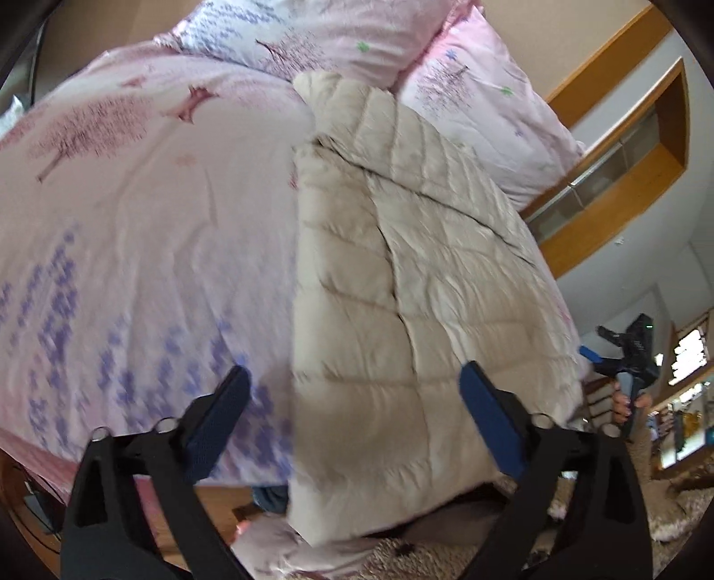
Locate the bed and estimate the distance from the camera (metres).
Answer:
(133, 214), 0.120 metres

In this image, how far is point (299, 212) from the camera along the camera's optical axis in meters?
0.180

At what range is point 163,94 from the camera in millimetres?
181

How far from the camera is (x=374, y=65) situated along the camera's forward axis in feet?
1.164

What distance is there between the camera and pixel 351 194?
0.691ft

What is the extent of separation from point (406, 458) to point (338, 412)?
52 millimetres

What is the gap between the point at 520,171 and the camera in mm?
536

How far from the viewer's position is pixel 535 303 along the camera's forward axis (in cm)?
37.0

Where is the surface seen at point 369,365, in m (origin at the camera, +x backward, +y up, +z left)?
(-0.139, -0.038, -0.008)

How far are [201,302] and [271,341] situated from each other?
0.043 m

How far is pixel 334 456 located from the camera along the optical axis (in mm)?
108

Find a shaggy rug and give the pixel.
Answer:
[424, 557]

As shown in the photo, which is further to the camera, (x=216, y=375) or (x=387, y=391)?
(x=387, y=391)

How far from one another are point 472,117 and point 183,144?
529 mm

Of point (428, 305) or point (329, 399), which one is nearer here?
point (329, 399)

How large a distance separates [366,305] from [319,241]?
0.046 meters

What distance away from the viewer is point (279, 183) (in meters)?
0.207

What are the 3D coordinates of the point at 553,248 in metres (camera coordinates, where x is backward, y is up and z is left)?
(-1.550, 0.303, -1.395)

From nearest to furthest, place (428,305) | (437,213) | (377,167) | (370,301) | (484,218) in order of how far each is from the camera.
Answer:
1. (370,301)
2. (428,305)
3. (377,167)
4. (437,213)
5. (484,218)
